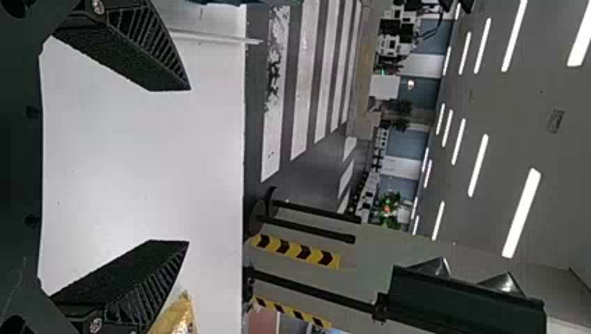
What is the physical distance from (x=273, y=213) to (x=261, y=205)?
436 mm

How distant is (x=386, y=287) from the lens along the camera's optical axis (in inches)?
92.90

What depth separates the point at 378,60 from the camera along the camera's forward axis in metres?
9.140

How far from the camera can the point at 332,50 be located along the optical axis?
4.172m

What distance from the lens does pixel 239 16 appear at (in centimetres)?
54.2

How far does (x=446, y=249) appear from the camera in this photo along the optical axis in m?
2.738

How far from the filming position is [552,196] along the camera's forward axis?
306.6 cm

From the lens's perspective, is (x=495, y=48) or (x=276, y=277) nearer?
(x=276, y=277)

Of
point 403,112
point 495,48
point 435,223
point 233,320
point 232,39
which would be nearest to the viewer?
point 232,39

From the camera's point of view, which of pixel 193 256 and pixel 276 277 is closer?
pixel 193 256

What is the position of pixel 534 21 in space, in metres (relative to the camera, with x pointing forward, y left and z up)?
(4.408, -3.514, 2.126)

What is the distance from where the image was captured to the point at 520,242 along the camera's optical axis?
354.0cm

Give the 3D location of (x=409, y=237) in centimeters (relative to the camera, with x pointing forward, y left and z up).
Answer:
(290.0, -109.1, -69.2)

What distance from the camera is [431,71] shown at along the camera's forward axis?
12.894 meters

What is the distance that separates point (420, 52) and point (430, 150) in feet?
14.042

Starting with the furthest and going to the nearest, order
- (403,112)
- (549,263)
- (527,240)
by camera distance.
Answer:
1. (403,112)
2. (527,240)
3. (549,263)

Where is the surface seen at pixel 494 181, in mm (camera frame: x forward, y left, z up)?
(4810, -3181, -259)

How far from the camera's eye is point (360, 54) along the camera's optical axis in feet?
21.178

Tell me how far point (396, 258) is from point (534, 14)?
4475 mm

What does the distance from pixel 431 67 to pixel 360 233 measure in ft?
40.087

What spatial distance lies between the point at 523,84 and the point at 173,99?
5.403m

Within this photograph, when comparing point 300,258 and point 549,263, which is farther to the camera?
point 549,263

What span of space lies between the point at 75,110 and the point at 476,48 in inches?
375.91
